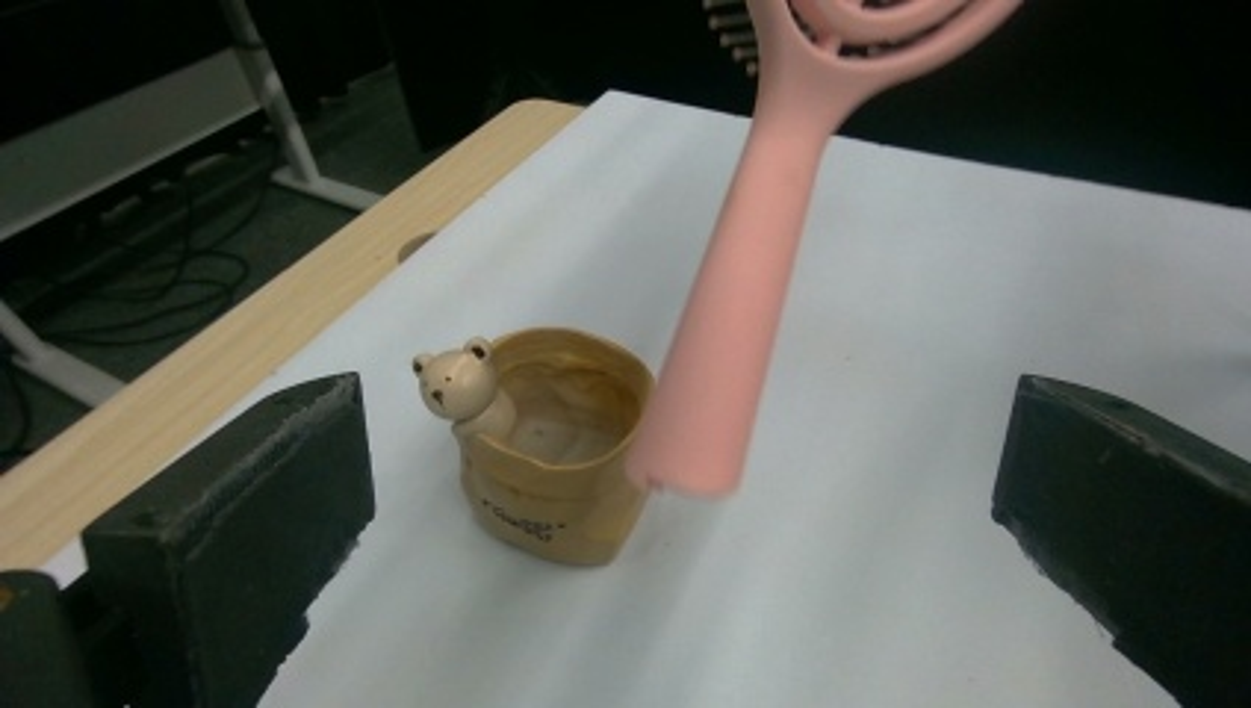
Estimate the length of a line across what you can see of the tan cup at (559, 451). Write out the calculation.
Physical size ≈ 9.2 cm
Edges: (530, 550), (594, 339)
Size in the image = √((594 − 530)² + (550 − 339)²) = 220 px
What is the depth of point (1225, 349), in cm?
35.6
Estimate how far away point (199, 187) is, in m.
1.834
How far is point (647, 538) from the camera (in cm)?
28.6
